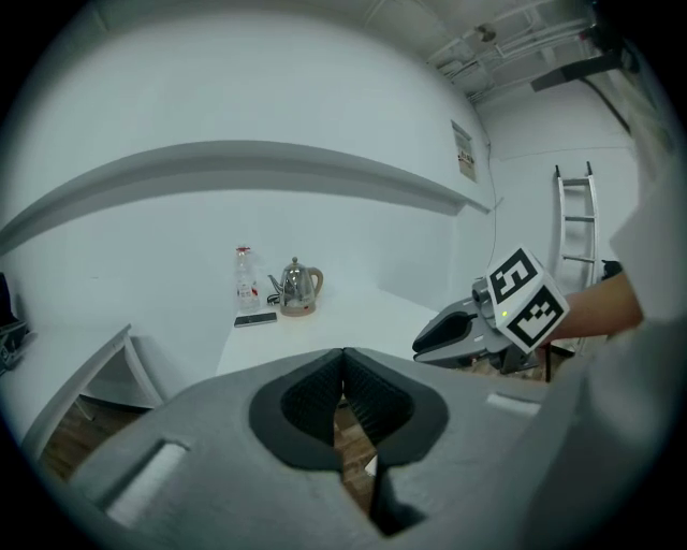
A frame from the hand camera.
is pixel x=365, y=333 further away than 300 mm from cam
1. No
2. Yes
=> 2
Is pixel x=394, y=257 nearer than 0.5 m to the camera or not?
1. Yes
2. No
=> 2
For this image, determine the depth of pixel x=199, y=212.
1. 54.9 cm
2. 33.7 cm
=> 1
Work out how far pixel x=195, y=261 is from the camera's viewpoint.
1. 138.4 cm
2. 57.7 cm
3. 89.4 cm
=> 2
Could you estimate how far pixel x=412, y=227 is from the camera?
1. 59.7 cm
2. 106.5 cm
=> 2
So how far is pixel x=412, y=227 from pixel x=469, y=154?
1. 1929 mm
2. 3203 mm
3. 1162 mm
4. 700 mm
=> 3
